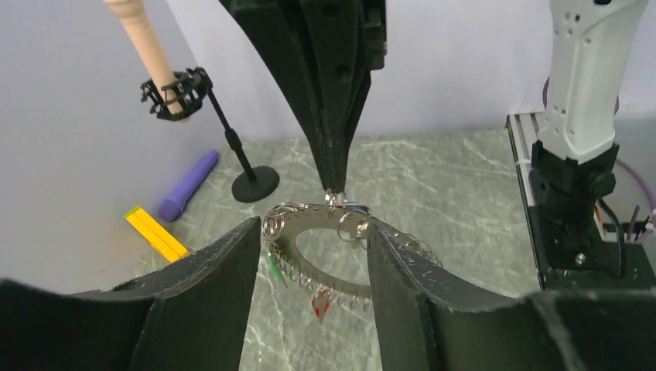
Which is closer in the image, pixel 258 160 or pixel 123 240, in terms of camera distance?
pixel 123 240

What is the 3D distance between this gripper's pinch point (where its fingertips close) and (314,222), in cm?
6.4

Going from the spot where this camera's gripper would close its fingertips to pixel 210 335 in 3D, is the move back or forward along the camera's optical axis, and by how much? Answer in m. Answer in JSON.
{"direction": "back", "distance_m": 0.063}

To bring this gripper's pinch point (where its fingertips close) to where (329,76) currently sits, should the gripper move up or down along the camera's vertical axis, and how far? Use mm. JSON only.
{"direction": "up", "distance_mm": 71}

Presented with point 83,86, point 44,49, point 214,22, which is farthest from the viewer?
point 214,22

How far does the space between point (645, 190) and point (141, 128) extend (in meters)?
0.896

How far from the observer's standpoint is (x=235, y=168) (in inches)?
32.69

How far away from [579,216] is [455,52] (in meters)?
0.379

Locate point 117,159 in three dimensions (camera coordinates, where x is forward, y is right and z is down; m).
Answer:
(0.635, -0.401, -0.054)

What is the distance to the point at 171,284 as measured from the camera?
7.7cm

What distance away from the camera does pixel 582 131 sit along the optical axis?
36.2 cm

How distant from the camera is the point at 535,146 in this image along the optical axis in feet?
1.406

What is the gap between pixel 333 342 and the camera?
456 mm

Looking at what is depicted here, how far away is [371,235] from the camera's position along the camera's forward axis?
13.5 centimetres

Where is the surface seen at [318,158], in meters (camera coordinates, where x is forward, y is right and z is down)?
(0.194, -0.005, -0.017)

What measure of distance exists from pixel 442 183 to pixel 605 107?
29.7cm

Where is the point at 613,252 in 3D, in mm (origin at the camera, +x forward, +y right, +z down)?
(441, 383, 87)

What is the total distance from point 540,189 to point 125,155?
2.468 ft

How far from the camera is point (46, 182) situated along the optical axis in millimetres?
522

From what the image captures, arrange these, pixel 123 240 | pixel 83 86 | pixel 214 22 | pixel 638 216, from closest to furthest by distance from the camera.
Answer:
pixel 638 216
pixel 83 86
pixel 123 240
pixel 214 22

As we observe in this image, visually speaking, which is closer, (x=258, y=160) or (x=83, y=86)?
(x=83, y=86)

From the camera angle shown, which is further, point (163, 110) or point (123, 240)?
point (123, 240)

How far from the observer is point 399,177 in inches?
26.28

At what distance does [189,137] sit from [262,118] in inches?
7.71

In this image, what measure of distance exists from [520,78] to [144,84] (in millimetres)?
698

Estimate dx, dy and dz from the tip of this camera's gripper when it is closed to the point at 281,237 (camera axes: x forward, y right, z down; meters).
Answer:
(0.068, -0.024, 0.015)

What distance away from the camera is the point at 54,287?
533 millimetres
